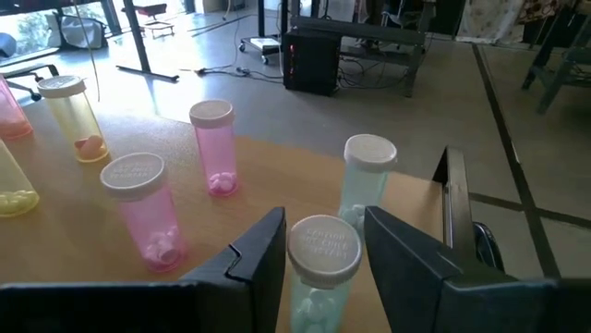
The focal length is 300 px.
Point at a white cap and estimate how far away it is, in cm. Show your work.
Position in the image: (325, 241)
Endpoints: (325, 215), (325, 289)
Size in pixels = 289 − 215 = 74 px
Real size ≈ 2.4 cm
Distance = focal length × real size ÷ size in pixels = 300 × 2.4 ÷ 74 = 9.7 cm
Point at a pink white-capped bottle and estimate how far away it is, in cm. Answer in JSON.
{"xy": [212, 112], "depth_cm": 17.7}
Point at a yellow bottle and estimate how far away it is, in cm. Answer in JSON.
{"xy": [19, 197], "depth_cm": 18.8}
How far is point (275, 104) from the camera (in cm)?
253.9
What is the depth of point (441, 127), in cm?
237.9
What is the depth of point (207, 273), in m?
0.06
